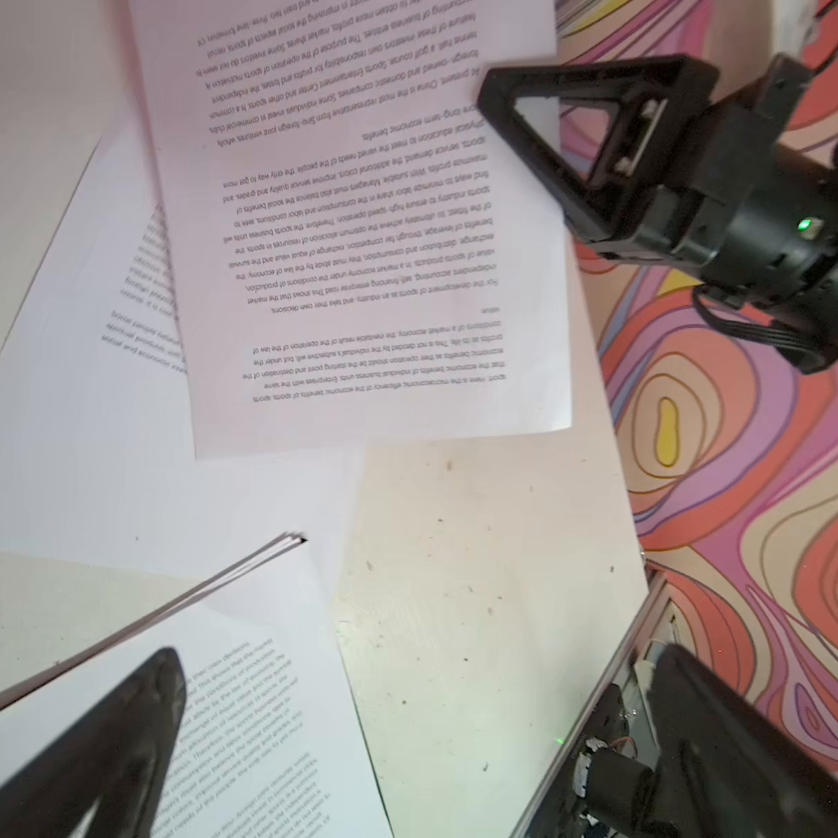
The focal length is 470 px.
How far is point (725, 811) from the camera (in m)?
0.08
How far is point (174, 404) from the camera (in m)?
0.26
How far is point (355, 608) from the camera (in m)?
0.33
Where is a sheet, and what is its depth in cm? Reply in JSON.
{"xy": [365, 228], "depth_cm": 24.3}
